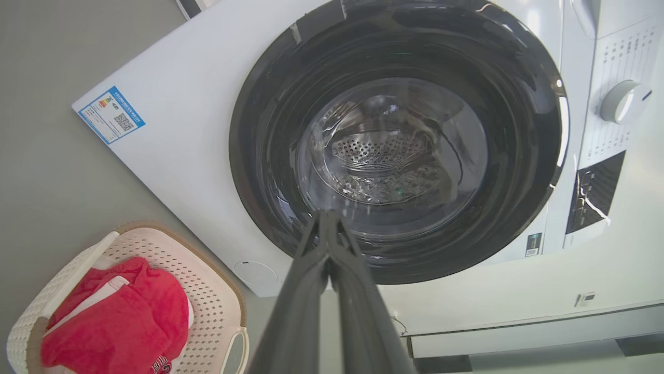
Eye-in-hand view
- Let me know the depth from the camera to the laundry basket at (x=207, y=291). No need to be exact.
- 49 centimeters
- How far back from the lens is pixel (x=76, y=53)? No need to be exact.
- 45 centimeters
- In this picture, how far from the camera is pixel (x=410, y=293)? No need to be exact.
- 138 centimeters
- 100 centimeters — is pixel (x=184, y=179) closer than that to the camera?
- yes
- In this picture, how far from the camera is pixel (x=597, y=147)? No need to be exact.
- 37 centimeters
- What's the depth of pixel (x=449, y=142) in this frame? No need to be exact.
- 38 centimeters
